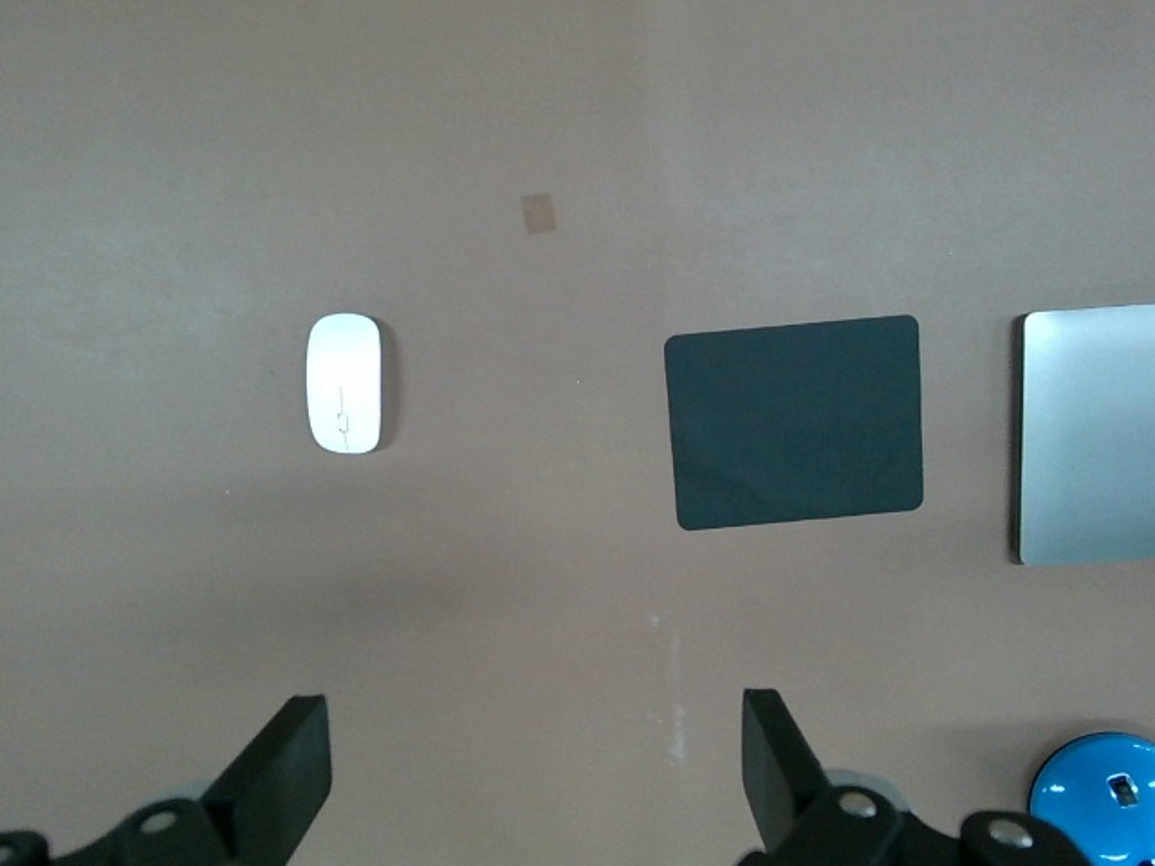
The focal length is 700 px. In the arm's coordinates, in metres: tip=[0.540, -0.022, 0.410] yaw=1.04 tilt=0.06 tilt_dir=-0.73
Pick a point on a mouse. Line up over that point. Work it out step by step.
Mouse: at (343, 356)
Going straight down, the gripper lands at: (577, 440)
Offset right in the picture ≈ -0.184 m
Offset up in the picture ≈ 0.072 m
Picture right, in the arm's axes = (cos(yaw), sin(yaw)) = (cos(1.04), sin(1.04)) = (0.506, 0.862)
Picture up, in the arm's axes = (-sin(yaw), cos(yaw)) = (-0.862, 0.506)
Move = offset right * picture right + offset up * picture up = -0.184 * (0.506, 0.862) + 0.072 * (-0.862, 0.506) = (-0.155, -0.122) m
Target = tip + move = (0.540, -0.022) + (-0.155, -0.122) = (0.385, -0.144) m
Length of the move = sqrt((-0.155)^2 + (-0.122)^2) = 0.197 m
Already lined up (within 0.02 m)? 0.197 >= 0.02, so no
